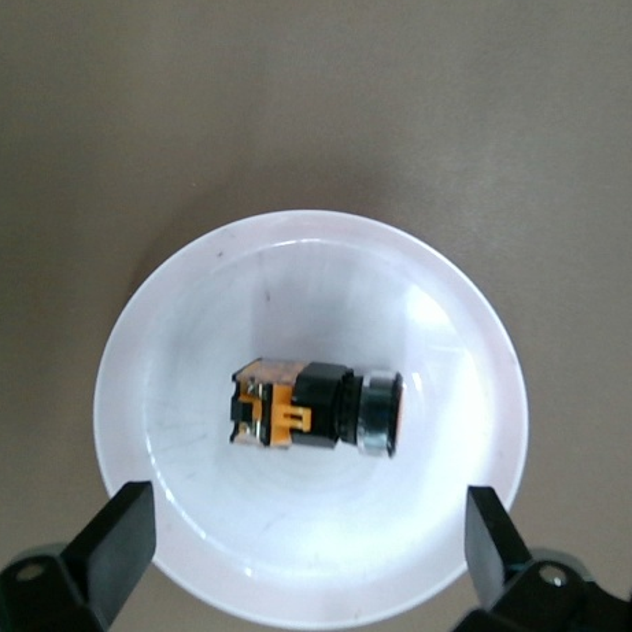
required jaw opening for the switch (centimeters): 3.5
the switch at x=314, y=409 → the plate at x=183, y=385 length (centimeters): 7.1
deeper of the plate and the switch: plate
